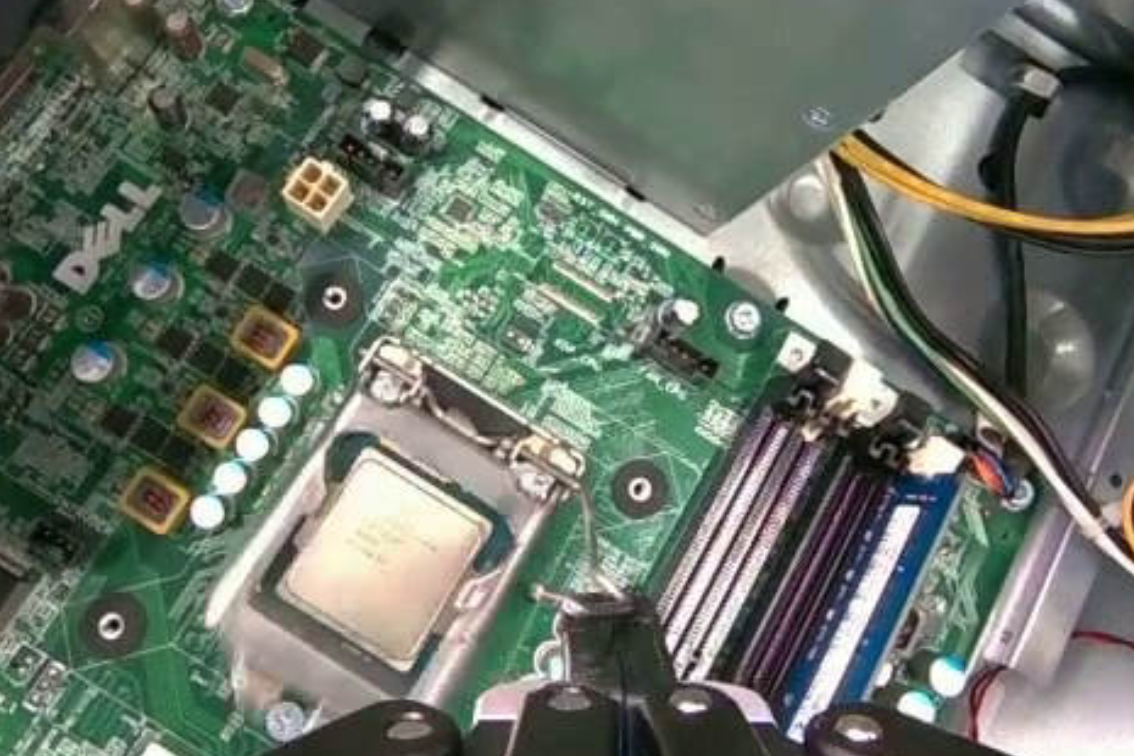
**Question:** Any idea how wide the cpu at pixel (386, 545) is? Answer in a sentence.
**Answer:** The span of the cpu at pixel (386, 545) from edge to edge is 3.0 centimeters.

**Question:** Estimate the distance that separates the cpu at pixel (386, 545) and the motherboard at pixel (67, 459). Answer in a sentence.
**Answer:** The estimated distance from the motherboard at pixel (67, 459) to the cpu at pixel (386, 545) is 6.5 centimeters.

